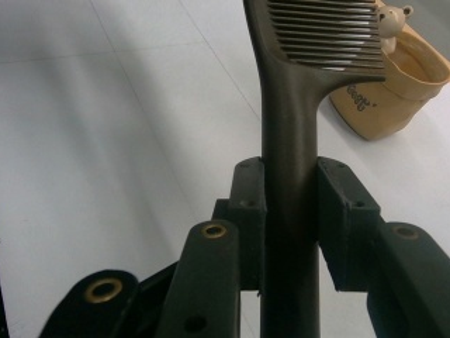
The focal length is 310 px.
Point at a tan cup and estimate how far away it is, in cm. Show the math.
Position in the image: (378, 106)
Edge pixels: (350, 124), (435, 52)
Span in pixels = sqrt((435 - 350)**2 + (124 - 52)**2) = 111 px
Physical span ~ 9.8 cm
Depth = focal length * physical span / span in pixels = 310 * 9.8 / 111 = 27.4 cm
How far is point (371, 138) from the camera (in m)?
0.297
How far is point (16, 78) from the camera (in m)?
0.234
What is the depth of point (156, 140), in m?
0.238
